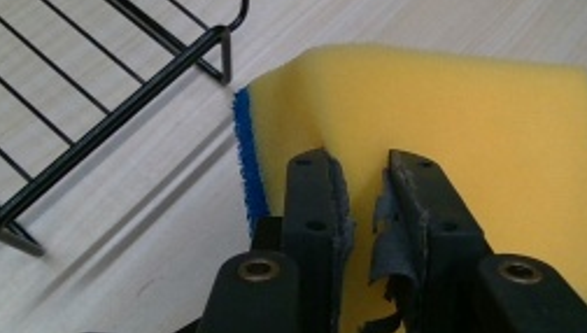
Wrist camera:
- Looking at this photo, is point column 331, row 222 farther from the camera than the sponge at column 474, row 143? Yes or no? (Use "skip" if it's out of view.)
= no
- distance camera point column 301, row 199
Report lengths in inches.
= 3
- Checking: how far is point column 57, row 313 from my camera right now (inches)?
= 8
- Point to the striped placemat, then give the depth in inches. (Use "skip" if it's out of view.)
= skip
